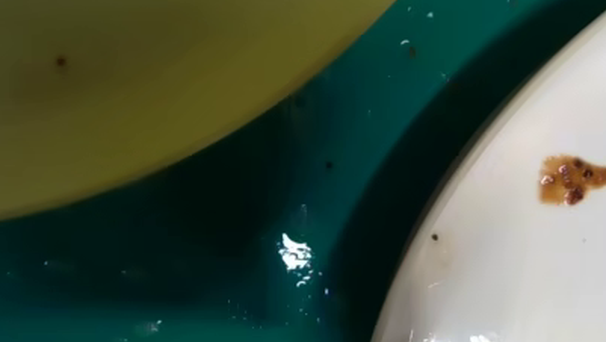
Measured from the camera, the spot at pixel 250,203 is 9.6 cm away.
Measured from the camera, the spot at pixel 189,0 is 7.7 cm away.
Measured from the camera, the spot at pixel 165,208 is 9.5 cm away.
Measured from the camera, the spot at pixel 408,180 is 9.5 cm away.
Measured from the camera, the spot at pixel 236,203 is 9.6 cm away.
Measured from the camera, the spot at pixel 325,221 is 9.7 cm away.
